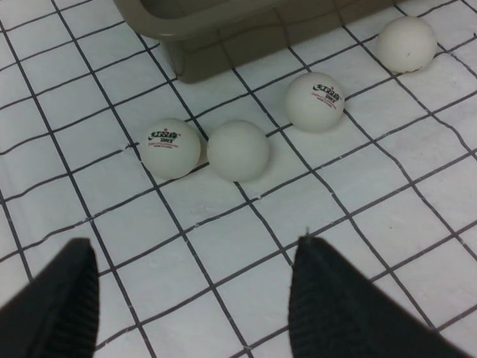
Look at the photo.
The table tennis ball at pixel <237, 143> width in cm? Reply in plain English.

Looks like 3.9 cm.

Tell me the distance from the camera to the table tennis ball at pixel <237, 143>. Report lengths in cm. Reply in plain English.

About 35.6 cm from the camera.

